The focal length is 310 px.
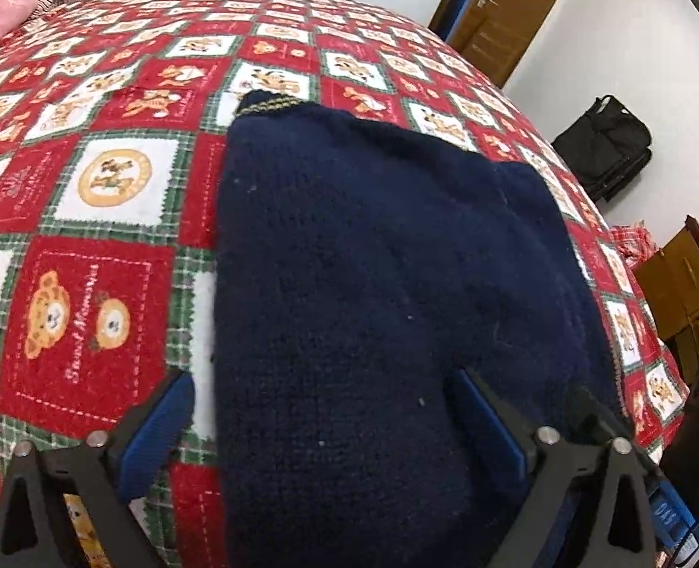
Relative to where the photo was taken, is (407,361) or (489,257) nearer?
(407,361)

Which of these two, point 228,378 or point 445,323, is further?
point 445,323

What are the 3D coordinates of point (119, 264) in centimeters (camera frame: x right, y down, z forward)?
(-11.0, -0.9, 11.9)

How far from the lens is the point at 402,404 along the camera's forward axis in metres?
0.095

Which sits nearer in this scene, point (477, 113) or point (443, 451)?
point (443, 451)

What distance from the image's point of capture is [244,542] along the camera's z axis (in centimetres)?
6.7

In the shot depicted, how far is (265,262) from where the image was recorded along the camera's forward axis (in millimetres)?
105

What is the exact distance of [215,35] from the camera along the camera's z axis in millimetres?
281

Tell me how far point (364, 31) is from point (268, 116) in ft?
1.753

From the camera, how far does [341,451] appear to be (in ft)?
0.266

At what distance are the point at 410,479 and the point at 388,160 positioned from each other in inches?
5.74

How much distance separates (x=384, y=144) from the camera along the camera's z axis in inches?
6.24

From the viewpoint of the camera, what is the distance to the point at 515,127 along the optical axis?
0.432 m

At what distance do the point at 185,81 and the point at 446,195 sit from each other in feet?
0.820

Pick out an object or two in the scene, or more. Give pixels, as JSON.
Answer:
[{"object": "wooden cabinet", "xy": [685, 282]}, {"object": "black bag", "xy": [603, 150]}, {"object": "brown door", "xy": [506, 3]}, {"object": "dark navy knitted sweater", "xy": [379, 261]}]

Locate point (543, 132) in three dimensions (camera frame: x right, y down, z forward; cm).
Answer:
(150.5, -113.0, 181.5)

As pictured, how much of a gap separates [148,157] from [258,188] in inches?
4.15

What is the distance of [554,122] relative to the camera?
1712 mm
